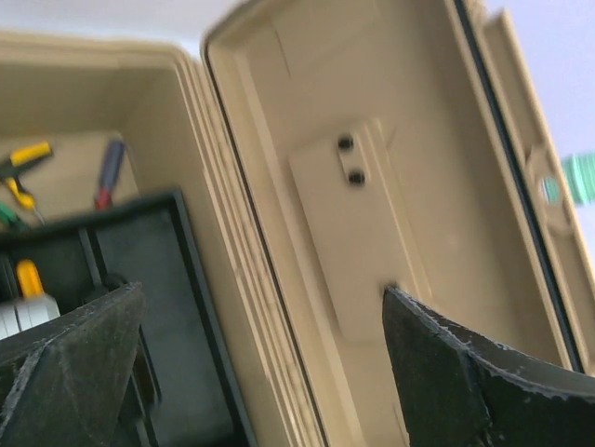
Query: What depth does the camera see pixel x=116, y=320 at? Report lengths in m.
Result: Approx. 0.117 meters.
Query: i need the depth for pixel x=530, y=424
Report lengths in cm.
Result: Approx. 6.1 centimeters.
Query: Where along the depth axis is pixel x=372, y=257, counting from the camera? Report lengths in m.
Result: Approx. 0.326 meters.
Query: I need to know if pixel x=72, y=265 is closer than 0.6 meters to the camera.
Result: Yes.
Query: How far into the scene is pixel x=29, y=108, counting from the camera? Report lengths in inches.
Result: Approx. 14.1 inches.
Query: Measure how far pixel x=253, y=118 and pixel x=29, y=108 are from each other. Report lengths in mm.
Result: Approx. 207 millimeters.
